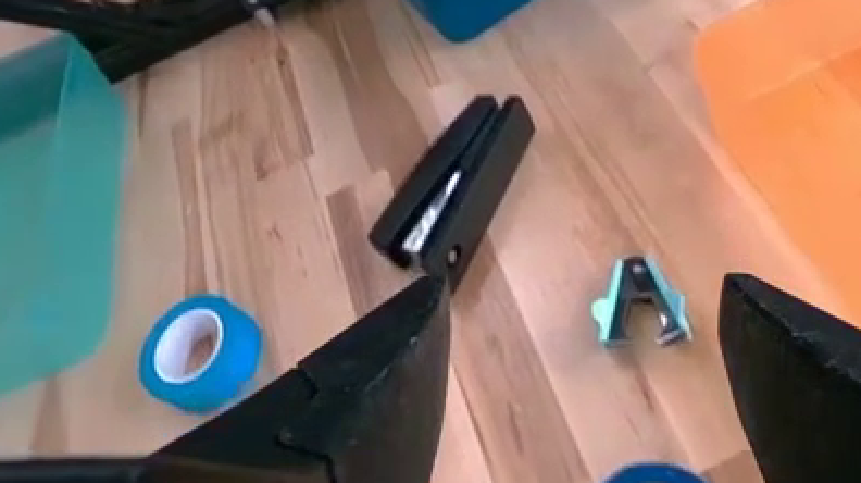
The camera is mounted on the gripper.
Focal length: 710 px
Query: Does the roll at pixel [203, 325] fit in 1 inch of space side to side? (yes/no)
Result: no
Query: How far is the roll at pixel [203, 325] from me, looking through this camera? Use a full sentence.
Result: Looking through the camera, the roll at pixel [203, 325] is about 15.9 inches away.
